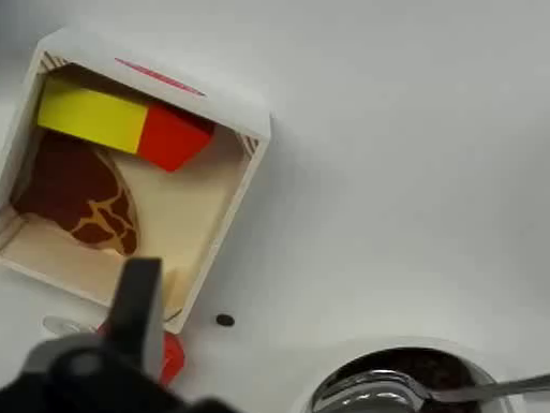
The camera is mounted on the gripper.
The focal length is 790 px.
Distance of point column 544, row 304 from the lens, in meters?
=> 0.523
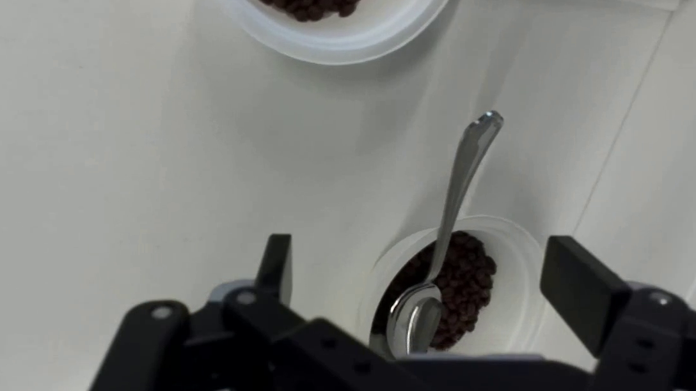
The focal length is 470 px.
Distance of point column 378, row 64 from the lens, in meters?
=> 0.301
